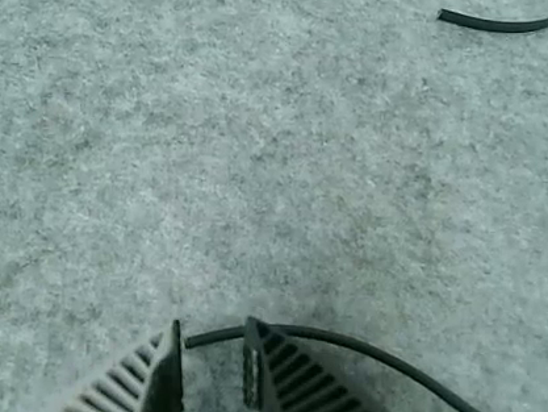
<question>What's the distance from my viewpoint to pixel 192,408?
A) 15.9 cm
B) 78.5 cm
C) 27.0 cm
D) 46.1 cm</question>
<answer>A</answer>
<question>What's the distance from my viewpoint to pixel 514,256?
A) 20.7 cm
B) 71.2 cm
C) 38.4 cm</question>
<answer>A</answer>
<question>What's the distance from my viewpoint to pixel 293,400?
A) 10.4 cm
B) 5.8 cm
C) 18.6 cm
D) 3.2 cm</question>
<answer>A</answer>
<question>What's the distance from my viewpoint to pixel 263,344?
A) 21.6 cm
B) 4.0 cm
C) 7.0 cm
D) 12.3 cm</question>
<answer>D</answer>
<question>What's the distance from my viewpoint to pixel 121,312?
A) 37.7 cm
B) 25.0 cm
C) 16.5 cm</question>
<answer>C</answer>
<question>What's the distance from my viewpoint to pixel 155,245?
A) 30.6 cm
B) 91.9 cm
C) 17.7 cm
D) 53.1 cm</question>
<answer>C</answer>
